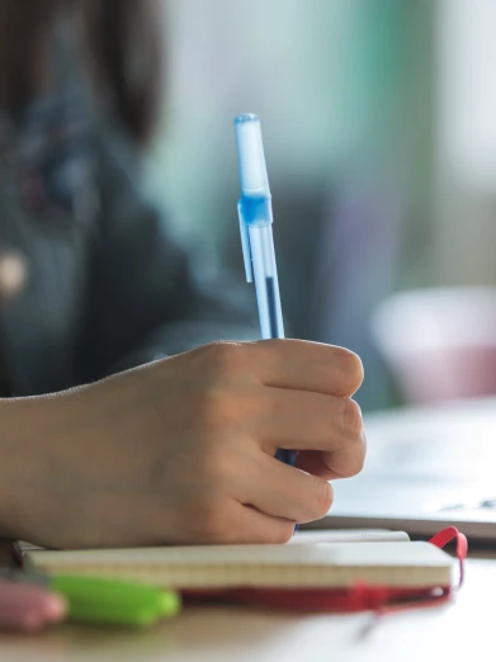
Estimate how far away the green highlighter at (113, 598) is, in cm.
87.1
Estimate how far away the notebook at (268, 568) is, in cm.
90.1
